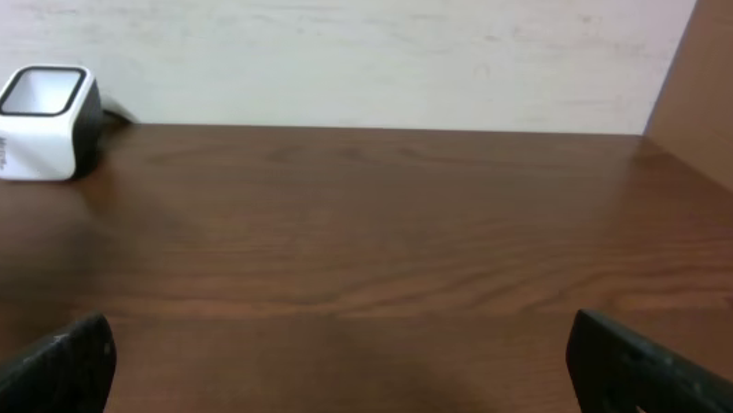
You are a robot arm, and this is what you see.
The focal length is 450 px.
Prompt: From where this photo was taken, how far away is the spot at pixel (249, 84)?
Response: 54.0 centimeters

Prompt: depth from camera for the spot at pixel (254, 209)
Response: 41.2 centimeters

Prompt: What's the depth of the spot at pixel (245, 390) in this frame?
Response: 25.6 centimeters

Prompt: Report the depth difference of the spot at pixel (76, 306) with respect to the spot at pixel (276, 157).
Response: -20.9 centimeters

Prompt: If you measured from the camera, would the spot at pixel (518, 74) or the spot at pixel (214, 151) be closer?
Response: the spot at pixel (214, 151)

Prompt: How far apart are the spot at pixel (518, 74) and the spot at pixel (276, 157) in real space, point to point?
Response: 33.1 centimeters

